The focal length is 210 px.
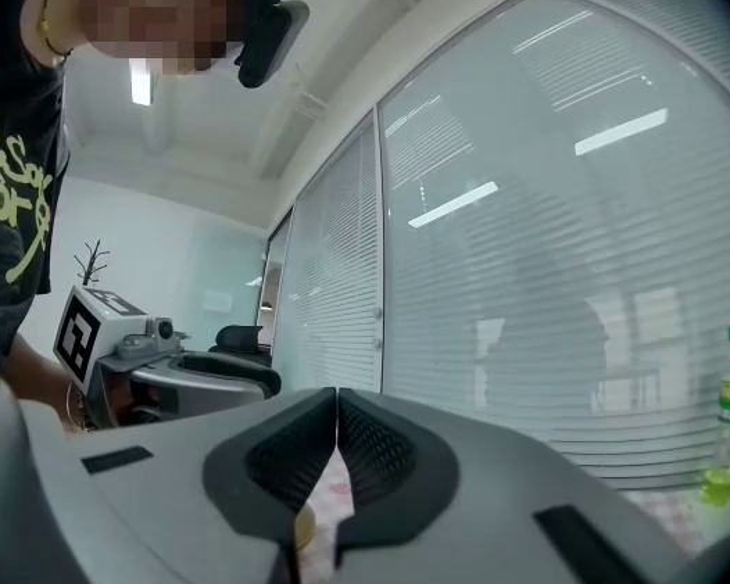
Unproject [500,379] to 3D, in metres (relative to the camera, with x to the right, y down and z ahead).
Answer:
(0.288, 0.183, 0.391)

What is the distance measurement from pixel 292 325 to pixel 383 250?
2.665ft

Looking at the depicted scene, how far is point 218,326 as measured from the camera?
1.883 m

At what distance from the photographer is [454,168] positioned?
564 mm

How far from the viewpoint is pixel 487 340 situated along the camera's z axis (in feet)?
1.416

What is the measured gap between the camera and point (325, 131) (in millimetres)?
1612

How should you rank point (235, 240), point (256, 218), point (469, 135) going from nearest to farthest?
point (469, 135) → point (235, 240) → point (256, 218)

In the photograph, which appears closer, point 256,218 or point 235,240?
point 235,240

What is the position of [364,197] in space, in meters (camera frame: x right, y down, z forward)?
(0.002, -0.440, 0.927)

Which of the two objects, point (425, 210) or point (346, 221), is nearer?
point (425, 210)

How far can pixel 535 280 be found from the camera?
373mm

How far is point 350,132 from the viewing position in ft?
3.825

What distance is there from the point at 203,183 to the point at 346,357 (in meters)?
2.905

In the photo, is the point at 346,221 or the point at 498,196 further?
the point at 346,221

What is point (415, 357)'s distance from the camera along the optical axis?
567 mm

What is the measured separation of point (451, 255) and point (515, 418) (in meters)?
0.407

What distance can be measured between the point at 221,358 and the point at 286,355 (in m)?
1.143

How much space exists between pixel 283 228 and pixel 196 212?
113.3 cm

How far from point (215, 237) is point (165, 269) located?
68.1 centimetres

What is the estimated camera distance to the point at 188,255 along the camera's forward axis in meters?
1.796

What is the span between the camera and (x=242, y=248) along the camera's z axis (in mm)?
2246

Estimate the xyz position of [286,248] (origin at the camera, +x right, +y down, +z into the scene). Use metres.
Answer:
(-0.661, -0.368, 1.673)

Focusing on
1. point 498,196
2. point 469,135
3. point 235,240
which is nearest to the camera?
point 498,196
